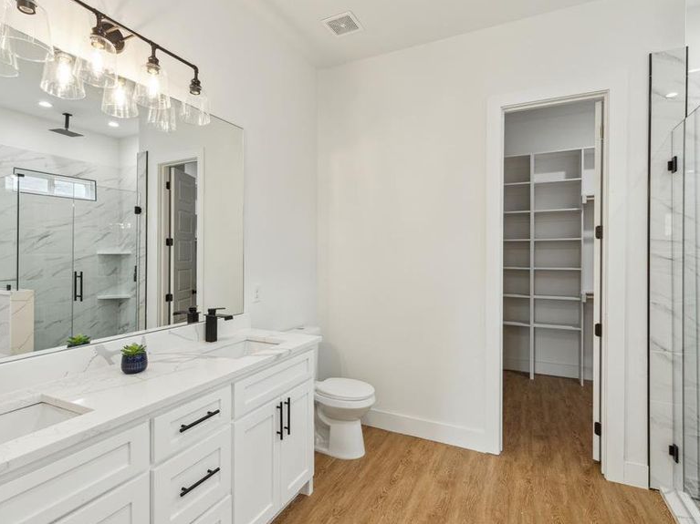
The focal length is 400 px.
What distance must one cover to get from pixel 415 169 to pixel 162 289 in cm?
198

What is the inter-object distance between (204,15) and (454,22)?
64.8 inches

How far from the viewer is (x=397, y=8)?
2.56 meters

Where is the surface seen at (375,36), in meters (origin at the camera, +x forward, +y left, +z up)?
(2.87, -0.18, 1.64)

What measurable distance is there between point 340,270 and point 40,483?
253 centimetres

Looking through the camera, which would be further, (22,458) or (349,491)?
(349,491)

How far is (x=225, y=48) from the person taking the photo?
7.62 feet

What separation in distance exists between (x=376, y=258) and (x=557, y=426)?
1947mm

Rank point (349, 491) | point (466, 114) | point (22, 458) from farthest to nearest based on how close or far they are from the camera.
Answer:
point (466, 114) > point (349, 491) > point (22, 458)

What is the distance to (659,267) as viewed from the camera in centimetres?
233

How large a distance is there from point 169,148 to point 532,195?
12.6ft

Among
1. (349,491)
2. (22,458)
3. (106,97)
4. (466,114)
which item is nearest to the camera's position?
(22,458)

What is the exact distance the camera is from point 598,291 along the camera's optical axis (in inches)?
102

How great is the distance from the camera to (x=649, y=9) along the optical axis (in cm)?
236

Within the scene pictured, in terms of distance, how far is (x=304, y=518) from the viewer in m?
2.04

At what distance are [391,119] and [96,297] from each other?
2391 mm

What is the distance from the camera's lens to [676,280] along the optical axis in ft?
7.40

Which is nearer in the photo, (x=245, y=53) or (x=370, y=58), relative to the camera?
(x=245, y=53)

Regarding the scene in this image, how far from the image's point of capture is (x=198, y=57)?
6.96 ft

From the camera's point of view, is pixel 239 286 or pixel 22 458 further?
pixel 239 286

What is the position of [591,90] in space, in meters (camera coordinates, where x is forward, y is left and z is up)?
(2.49, -1.49, 1.06)

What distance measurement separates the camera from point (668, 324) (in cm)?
231

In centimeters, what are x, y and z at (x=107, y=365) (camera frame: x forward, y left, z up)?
(163, 102, -44)
